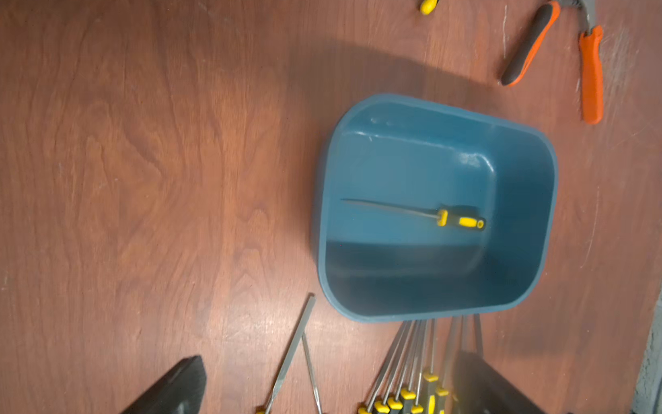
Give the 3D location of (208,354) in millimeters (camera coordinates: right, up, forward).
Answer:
(-110, -124, 241)

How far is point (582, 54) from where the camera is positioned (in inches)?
14.00

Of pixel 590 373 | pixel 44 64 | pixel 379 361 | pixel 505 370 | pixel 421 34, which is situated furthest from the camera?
pixel 590 373

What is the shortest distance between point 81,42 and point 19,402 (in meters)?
0.251

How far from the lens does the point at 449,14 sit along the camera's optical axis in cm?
28.6

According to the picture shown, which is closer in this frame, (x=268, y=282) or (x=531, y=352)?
(x=268, y=282)

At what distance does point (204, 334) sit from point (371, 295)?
152 millimetres

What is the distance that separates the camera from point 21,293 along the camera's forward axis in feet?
0.634

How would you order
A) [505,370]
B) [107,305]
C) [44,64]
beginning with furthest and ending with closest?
[505,370], [107,305], [44,64]

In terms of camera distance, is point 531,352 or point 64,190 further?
point 531,352

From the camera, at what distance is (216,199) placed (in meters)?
0.230

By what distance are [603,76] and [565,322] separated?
34.0cm

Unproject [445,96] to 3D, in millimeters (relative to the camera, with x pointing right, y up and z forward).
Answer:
(124, 112, 295)

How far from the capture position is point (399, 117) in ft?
0.772

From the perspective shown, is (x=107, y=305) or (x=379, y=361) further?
(x=379, y=361)

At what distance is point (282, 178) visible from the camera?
24.6 cm

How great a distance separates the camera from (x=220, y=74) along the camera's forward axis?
0.723 feet

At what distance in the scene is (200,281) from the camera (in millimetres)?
233

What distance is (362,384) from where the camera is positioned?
301mm

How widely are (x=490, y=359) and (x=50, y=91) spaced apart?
523 millimetres

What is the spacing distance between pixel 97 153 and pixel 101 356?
5.88 inches

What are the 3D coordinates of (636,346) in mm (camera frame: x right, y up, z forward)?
(570, -243, 501)

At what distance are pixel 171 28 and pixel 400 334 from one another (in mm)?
348
